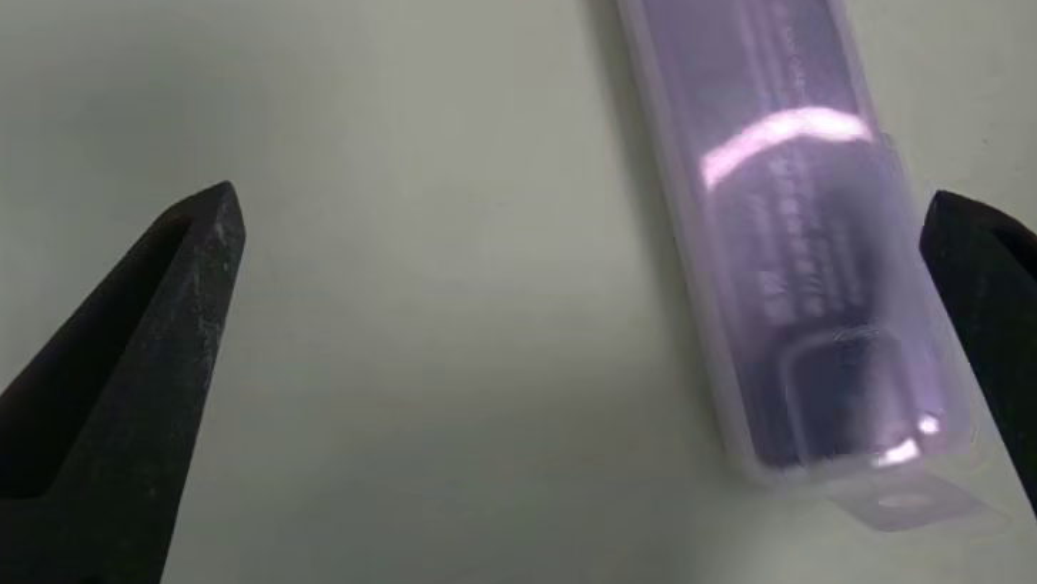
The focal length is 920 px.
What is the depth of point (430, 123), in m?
0.161
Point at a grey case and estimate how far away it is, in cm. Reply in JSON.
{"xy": [763, 109], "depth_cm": 14.6}
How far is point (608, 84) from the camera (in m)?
0.162
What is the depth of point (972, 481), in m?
0.152
